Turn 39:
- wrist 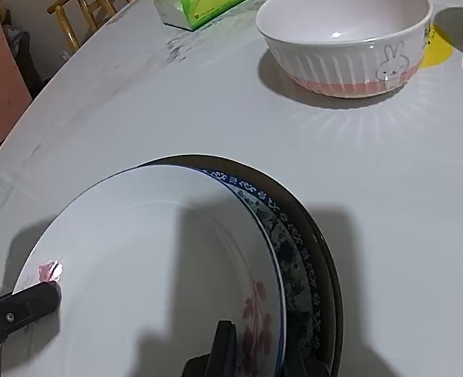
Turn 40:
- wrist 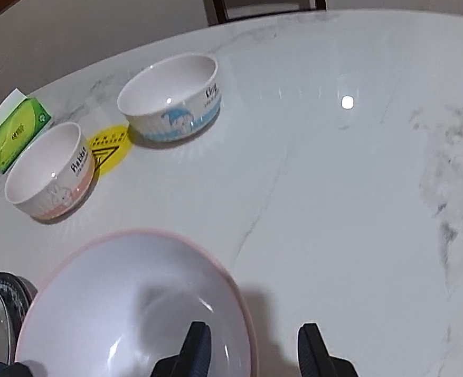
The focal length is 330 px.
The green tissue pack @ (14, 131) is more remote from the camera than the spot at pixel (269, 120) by 12.4 centimeters.
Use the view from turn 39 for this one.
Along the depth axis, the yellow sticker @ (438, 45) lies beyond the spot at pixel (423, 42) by 5.8 centimeters.
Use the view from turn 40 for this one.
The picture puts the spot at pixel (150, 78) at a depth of 36.7 centimeters.
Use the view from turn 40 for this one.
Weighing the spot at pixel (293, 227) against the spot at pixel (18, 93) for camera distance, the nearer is the spot at pixel (293, 227).
